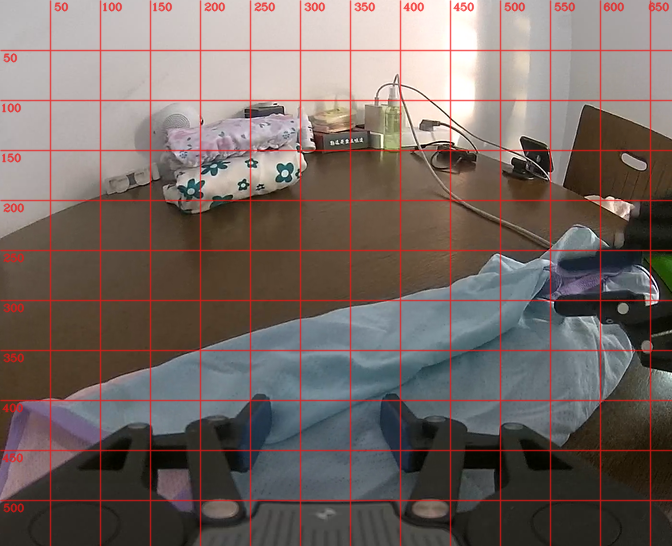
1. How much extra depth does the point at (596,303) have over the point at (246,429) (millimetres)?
63 millimetres
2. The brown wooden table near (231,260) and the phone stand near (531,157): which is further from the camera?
the phone stand
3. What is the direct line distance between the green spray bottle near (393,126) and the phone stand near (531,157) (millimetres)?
270 millimetres
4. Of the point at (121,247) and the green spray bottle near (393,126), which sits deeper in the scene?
the green spray bottle near (393,126)
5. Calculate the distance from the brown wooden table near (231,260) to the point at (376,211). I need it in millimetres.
170 millimetres
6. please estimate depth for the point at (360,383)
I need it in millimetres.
163 millimetres
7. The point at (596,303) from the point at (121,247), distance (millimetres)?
423 millimetres
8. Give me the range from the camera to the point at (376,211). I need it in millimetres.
385 millimetres
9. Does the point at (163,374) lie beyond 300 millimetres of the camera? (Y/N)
N
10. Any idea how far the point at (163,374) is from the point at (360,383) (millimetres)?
108 millimetres
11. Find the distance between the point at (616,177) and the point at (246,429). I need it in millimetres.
1066 millimetres
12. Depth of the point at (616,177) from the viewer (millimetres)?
726 millimetres
